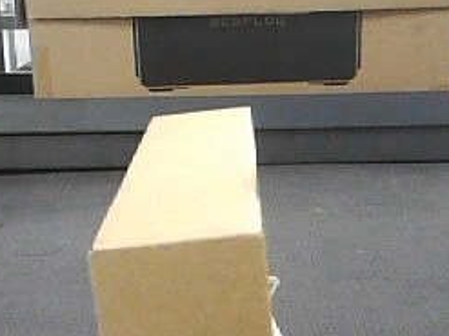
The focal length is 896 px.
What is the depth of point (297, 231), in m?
0.74
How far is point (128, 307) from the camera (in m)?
0.27
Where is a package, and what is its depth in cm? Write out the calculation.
Pixel: (186, 260)
Edges: (93, 295), (269, 273)
Size in the image = √((269 − 93)² + (295 − 273)²) = 177 px
True size ≈ 5.3 cm
Distance = focal length × true size ÷ size in the image = 896 × 5.3 ÷ 177 = 26.8 cm
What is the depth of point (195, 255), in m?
0.26
